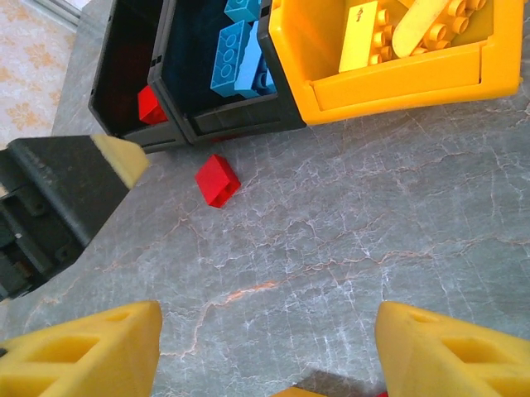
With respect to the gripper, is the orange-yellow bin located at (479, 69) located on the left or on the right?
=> right
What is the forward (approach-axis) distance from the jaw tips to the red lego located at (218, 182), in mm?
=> 194mm
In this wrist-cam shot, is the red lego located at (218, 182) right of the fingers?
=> no
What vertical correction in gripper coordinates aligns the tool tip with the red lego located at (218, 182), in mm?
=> down 42mm
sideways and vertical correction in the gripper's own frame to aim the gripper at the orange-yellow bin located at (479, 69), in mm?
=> right 103mm / up 59mm
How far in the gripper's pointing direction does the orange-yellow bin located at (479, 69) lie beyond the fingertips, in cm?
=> 10.0cm
